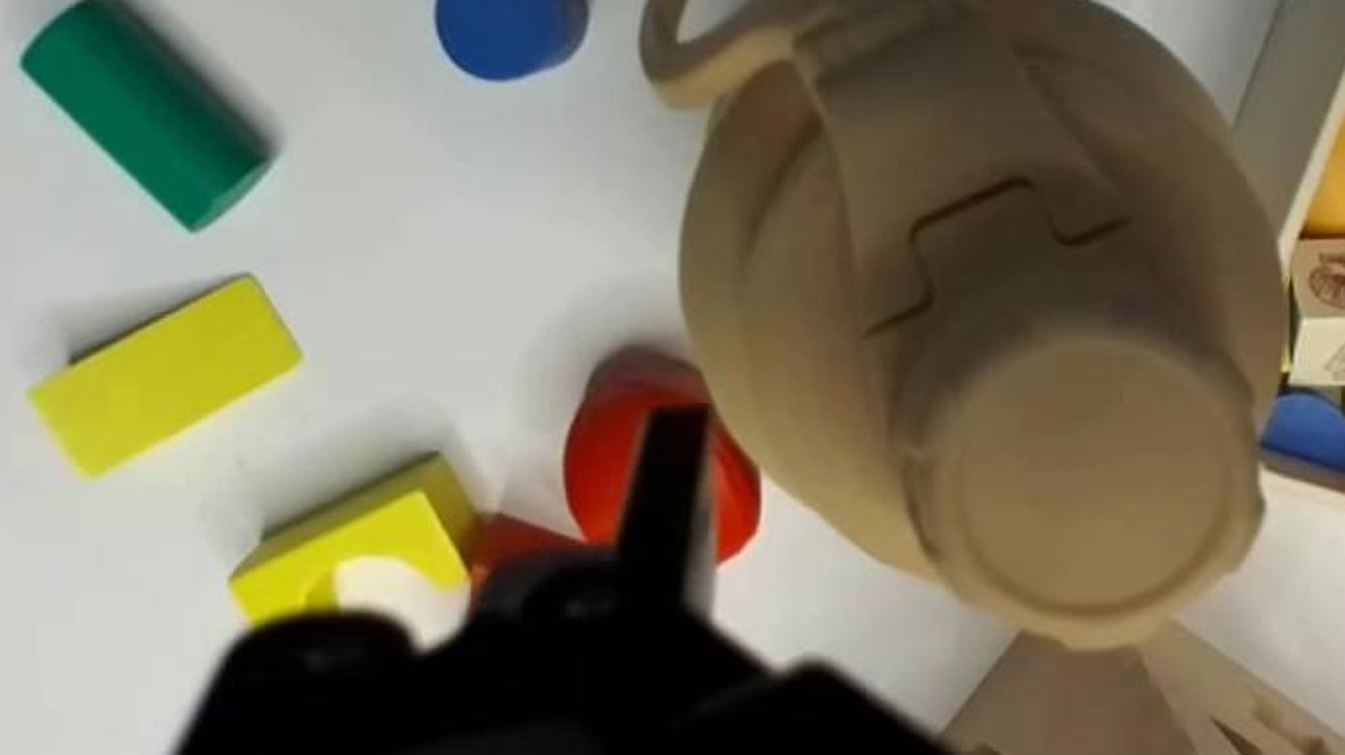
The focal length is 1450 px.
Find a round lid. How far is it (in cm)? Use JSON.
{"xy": [1080, 433], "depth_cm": 15.8}
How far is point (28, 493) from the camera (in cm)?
42.9
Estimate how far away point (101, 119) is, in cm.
38.3
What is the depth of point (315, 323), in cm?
42.1
